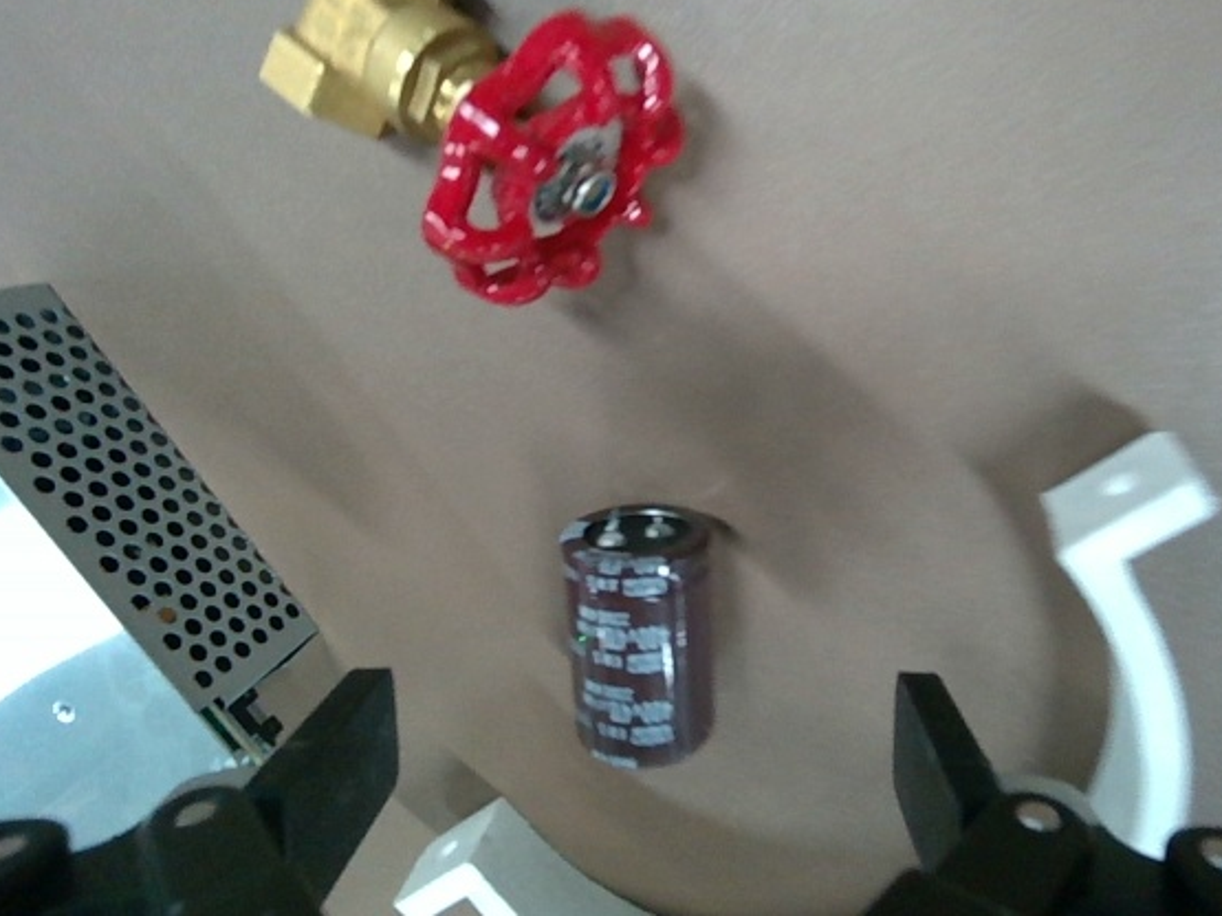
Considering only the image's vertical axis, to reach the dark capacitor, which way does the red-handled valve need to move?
Down.

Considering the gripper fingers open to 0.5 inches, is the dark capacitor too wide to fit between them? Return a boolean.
True

